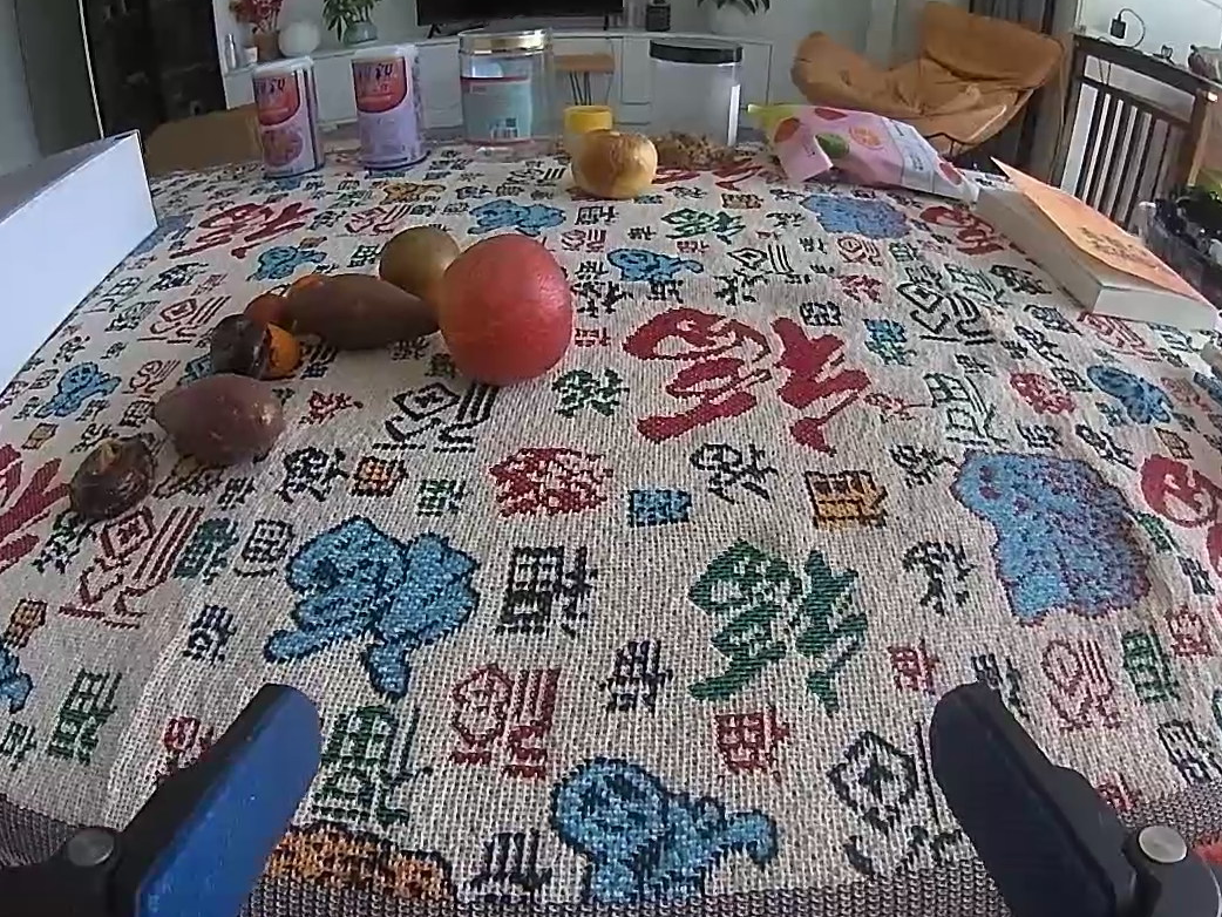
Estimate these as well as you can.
Query: When shrinking the frame from the left edge only, which survives the crop longest, the book or the red fruit at <502, 290>?
Result: the book
Query: Suppose two grippers wait at opposite side edges of the image. Which one, left or right, has the longer reach to the book?
Result: left
